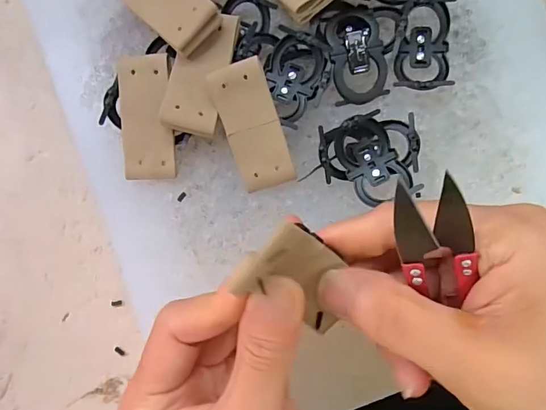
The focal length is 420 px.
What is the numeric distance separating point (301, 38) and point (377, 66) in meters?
0.04

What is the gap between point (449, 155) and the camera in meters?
0.21

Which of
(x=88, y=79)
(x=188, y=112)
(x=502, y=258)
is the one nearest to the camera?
(x=502, y=258)

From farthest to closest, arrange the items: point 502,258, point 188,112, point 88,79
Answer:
point 88,79 > point 188,112 > point 502,258

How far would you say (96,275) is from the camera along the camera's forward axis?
0.24 m

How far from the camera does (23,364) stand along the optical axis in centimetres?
23.9

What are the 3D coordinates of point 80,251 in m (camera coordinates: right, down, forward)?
(-0.111, 0.027, 0.242)

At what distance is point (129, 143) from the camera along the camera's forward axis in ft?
0.71

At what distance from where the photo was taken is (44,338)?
239 mm

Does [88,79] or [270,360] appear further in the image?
[88,79]

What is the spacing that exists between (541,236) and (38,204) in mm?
249

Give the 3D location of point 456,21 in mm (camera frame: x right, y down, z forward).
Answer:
(96, -96, 220)

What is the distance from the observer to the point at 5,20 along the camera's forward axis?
0.26 metres

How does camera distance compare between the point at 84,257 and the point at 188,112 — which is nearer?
the point at 188,112

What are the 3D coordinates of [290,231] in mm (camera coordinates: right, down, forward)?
(5, 8, 122)

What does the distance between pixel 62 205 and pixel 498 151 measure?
24.1cm

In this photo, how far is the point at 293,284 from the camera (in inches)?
5.33

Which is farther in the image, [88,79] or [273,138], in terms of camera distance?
[88,79]

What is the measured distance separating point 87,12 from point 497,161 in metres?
0.23

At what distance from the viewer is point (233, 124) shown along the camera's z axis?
0.676 feet

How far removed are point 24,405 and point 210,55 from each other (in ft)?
0.72

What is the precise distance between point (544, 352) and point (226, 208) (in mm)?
147

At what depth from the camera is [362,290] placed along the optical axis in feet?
0.47
